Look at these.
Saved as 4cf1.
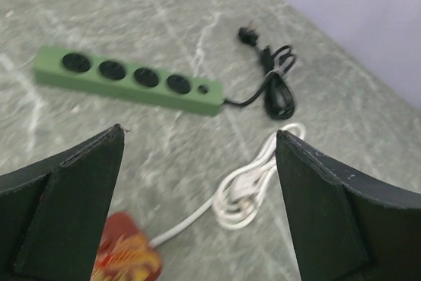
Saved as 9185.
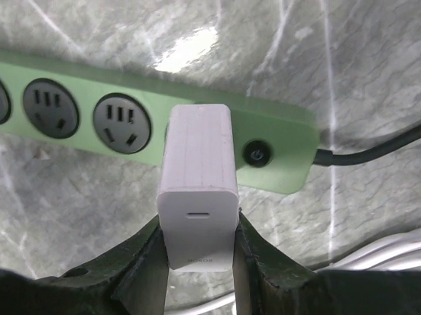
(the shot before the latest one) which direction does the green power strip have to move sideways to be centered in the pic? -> right
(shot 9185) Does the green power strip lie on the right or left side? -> right
